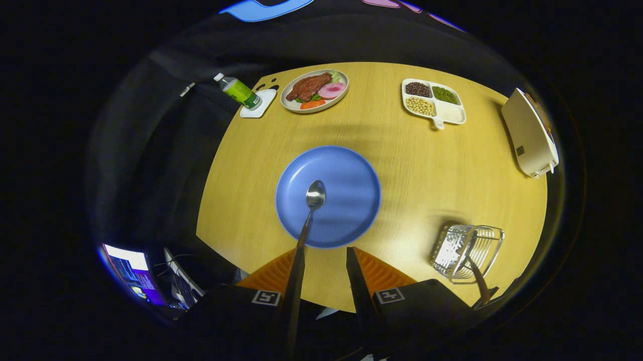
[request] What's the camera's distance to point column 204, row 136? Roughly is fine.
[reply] 67cm
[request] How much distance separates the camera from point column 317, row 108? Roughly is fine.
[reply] 37cm
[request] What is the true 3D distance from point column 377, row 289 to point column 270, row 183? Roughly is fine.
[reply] 35cm
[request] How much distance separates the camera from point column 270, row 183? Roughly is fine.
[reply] 38cm
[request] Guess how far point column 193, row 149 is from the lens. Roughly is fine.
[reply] 64cm
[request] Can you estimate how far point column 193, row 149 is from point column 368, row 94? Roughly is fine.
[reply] 86cm
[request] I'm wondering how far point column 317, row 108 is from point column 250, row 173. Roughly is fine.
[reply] 26cm
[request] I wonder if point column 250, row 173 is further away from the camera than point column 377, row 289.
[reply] yes
